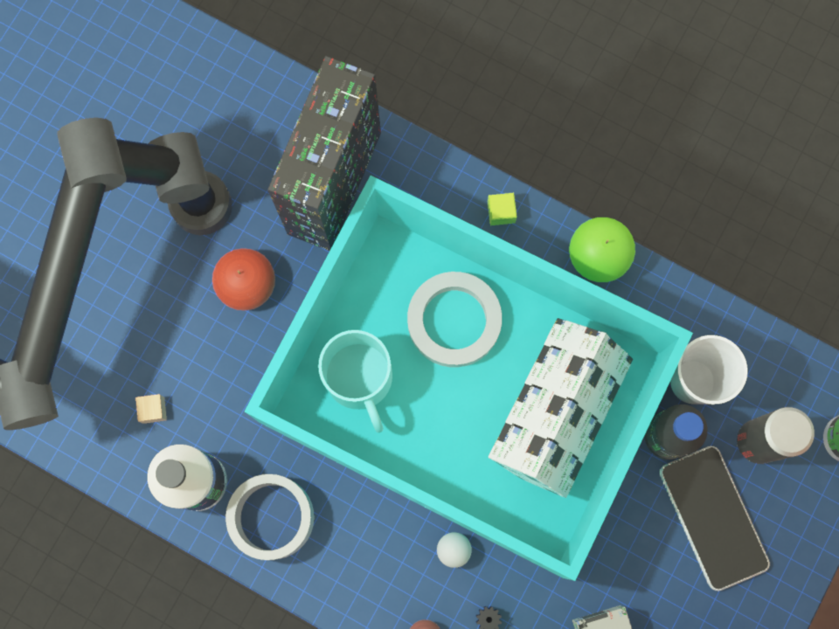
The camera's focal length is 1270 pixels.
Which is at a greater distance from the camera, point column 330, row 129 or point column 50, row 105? Point column 50, row 105
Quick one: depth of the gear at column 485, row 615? Roughly 4.7 ft
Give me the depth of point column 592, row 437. Roughly 4.7 ft
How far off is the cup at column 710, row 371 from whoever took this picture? Roughly 4.9 ft
